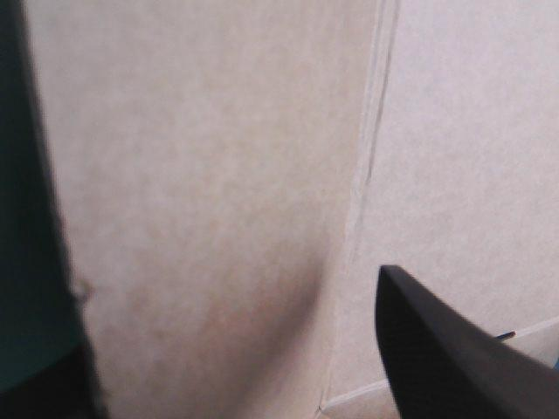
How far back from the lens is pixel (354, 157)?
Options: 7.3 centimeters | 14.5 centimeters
14.5 centimeters
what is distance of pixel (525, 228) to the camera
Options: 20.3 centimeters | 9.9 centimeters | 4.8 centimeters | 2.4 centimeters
20.3 centimeters
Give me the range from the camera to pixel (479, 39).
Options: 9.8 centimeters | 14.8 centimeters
14.8 centimeters
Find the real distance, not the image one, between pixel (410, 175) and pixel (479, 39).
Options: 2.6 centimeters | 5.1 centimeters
5.1 centimeters
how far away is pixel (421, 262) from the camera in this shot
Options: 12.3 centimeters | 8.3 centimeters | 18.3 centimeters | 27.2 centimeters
18.3 centimeters
